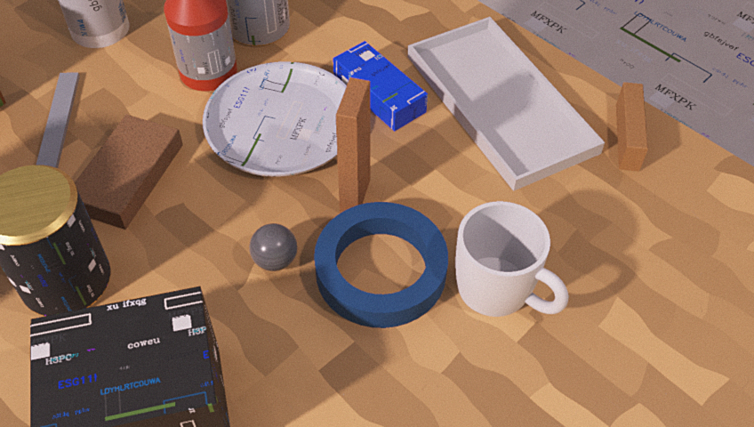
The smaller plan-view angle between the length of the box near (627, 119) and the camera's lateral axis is 82 deg.
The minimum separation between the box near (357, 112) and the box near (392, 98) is 65 mm.
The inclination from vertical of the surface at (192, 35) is 1 deg.
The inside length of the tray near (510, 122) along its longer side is 193 mm.
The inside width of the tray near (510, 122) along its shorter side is 92 mm.
